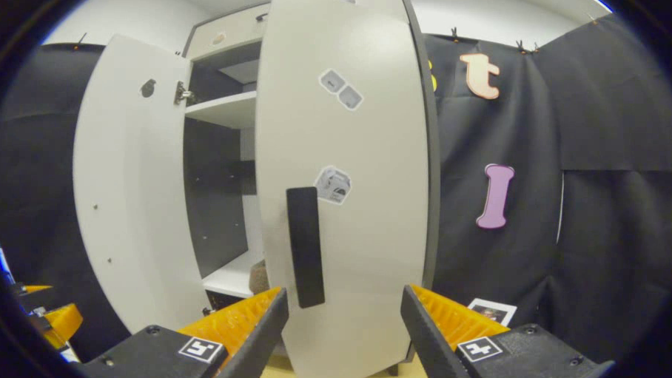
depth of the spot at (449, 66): 83.8 cm
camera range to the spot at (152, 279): 29.9 cm
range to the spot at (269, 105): 26.4 cm
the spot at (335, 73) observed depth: 28.7 cm
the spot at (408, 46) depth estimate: 30.8 cm
